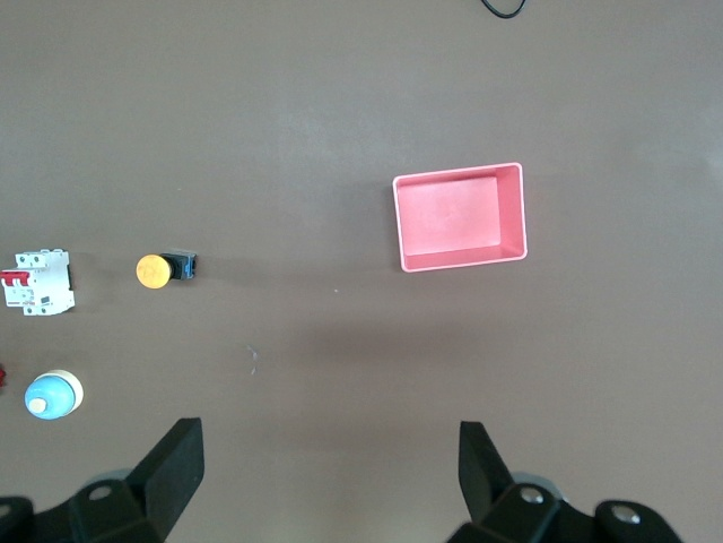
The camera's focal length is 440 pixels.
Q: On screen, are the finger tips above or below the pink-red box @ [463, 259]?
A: below
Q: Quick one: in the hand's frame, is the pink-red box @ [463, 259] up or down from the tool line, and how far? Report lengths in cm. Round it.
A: up: 3
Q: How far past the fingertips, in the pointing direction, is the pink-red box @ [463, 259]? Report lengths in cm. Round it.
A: 36
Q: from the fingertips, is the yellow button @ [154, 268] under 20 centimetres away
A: no
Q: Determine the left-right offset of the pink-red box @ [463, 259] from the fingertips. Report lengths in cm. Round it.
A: right: 13
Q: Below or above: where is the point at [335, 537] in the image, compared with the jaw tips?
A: below
